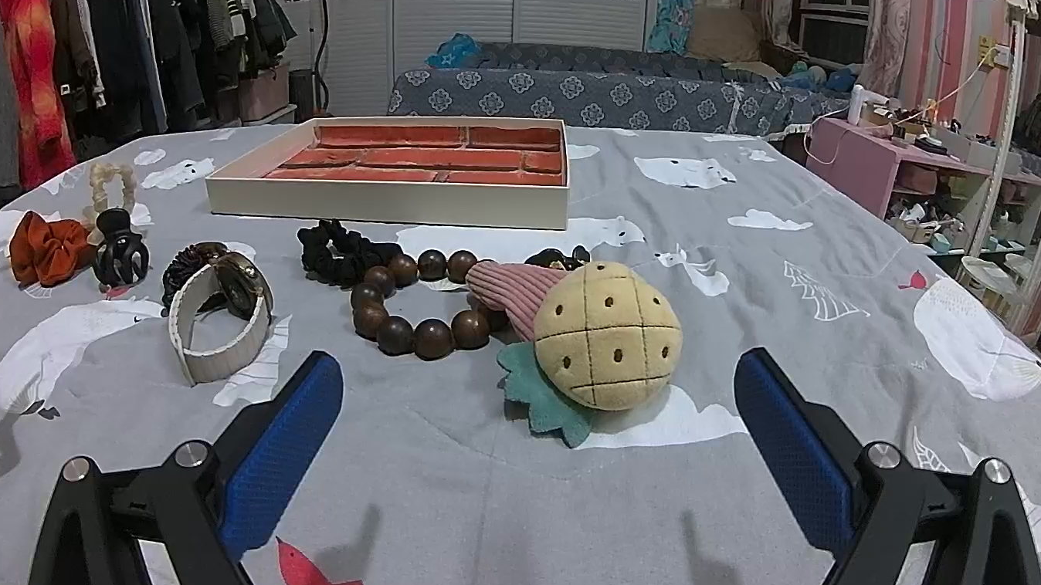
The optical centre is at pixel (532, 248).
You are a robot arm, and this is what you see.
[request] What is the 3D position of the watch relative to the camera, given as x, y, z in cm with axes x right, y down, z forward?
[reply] (-17.0, 3.0, 23.0)
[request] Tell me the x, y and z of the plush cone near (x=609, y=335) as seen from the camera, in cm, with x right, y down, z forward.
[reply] (2.9, 4.3, 17.6)
